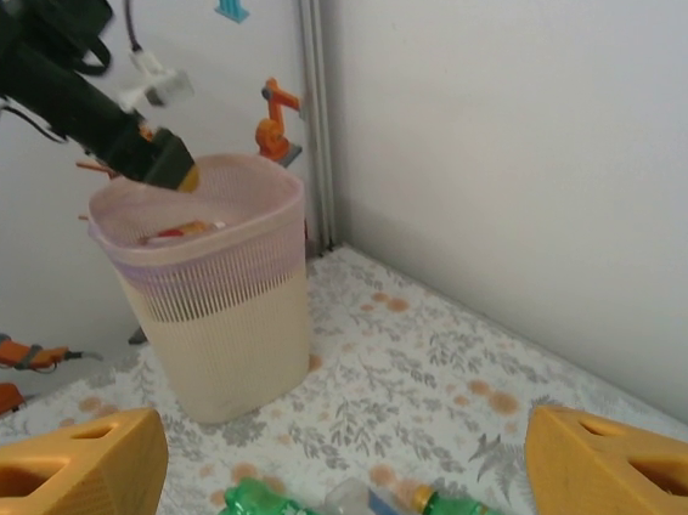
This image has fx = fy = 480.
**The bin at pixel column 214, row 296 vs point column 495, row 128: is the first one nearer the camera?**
yep

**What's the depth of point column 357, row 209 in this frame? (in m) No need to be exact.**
1.06 metres

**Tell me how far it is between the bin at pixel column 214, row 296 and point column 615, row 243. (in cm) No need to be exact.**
53 centimetres

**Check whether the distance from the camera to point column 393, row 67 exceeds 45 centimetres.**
yep

